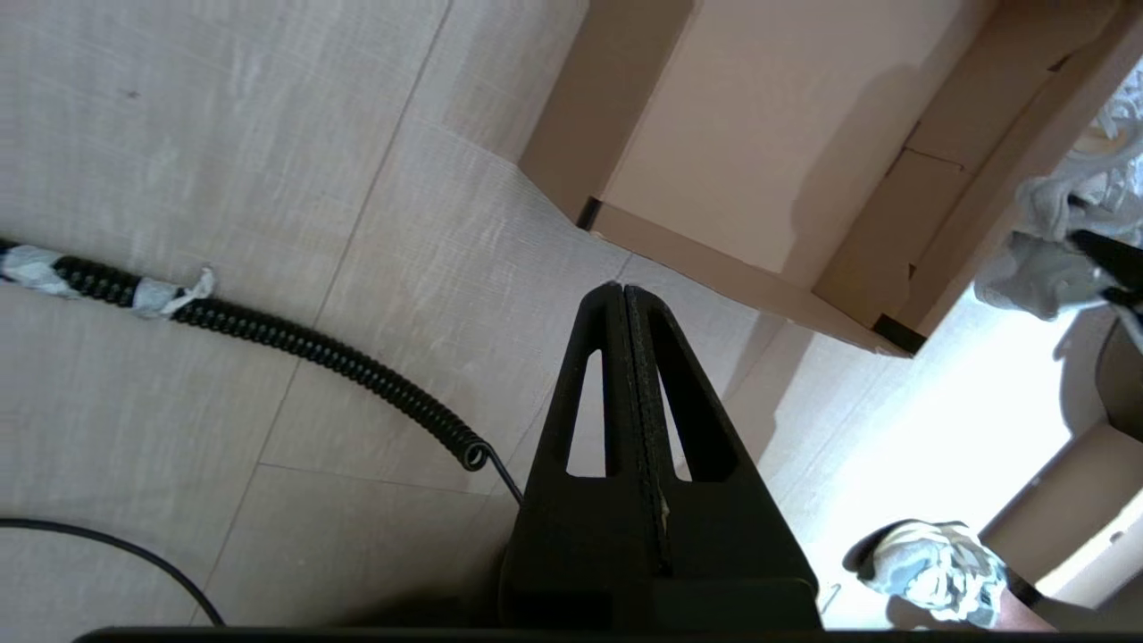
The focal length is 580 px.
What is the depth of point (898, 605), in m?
1.055
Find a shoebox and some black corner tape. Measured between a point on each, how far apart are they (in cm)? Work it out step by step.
Shoebox: pixel (791, 144), depth ≈ 45.4 cm
Black corner tape: pixel (890, 329), depth ≈ 47.0 cm
Gap in the image plane ≈ 16.9 cm
Depth gap = 47.0 - 45.4 = 1.6 cm
Total distance = √(gap in the image plane² + depth gap²) = √(16.9² + 1.6²) = 17.0 cm
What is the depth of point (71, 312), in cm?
34.0
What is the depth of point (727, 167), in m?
0.442
